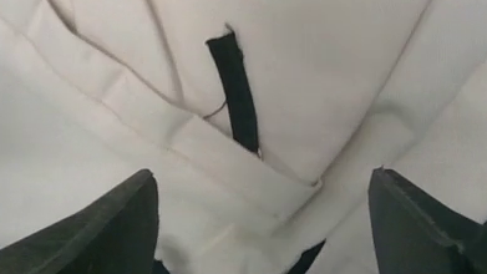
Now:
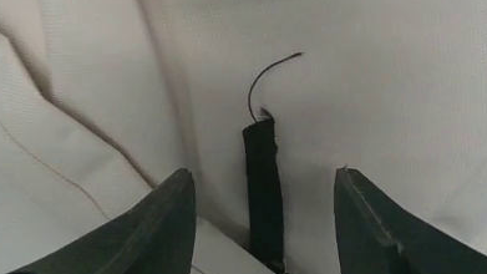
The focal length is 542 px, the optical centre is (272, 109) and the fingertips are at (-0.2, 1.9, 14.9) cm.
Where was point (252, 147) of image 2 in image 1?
[220, 61]
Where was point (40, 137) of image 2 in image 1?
[71, 65]
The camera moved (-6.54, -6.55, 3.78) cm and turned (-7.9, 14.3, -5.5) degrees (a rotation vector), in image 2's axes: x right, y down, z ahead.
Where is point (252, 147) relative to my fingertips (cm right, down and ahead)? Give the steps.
In image 1: (220, 61)
Lens distortion: small
Corrected for the turn = (220, 61) rotated by (7.9, -14.3, 5.5) degrees = (83, -33)
Shift in y = -33 - 147 = -180 px
Pixels from centre = -33 - 109 = -142 px
Depth = (focal length * move down - pixels from centre * move ahead) / shift = (542 * (-6.55) - (-142) * 3.78) / (-180) = (-3550.1 - (-536.76)) / (-180) = -3013.34 / (-180) = 16.7 cm
Right of the camera = (x - centre x) * depth / focal length = (252 - 272) * 16.7 / 542 = -0.6 cm
Down from the camera = (y - centre y) * depth / focal length = (147 - 109) * 16.7 / 542 = 1.2 cm
From the fingertips = (right, down, depth) - fingertips = (-0.6, 1.2, 16.7) - (-0.2, 1.9, 14.9) = (-0.4, -0.7, 1.8) cm
Would the fingertips close on that exact spot? no
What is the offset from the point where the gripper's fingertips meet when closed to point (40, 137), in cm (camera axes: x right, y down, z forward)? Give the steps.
In image 1: (71, 65)
Lens distortion: small
Corrected for the turn = (71, 65) rotated by (7.9, -14.3, 5.5) degrees = (-100, -53)
Shift in y = -53 - 137 = -190 px
Pixels from centre = -53 - 109 = -162 px
Depth = (focal length * move down - pixels from centre * move ahead) / shift = (542 * (-6.55) - (-162) * 3.78) / (-190) = (-3550.1 - (-612.36)) / (-190) = -2937.74 / (-190) = 15.5 cm
Right of the camera = (x - centre x) * depth / focal length = (40 - 272) * 15.5 / 542 = -6.6 cm
Down from the camera = (y - centre y) * depth / focal length = (137 - 109) * 15.5 / 542 = 0.8 cm
From the fingertips = (right, down, depth) - fingertips = (-6.6, 0.8, 15.5) - (-0.2, 1.9, 14.9) = (-6.4, -1.1, 0.6) cm
Would the fingertips close on that exact spot? no
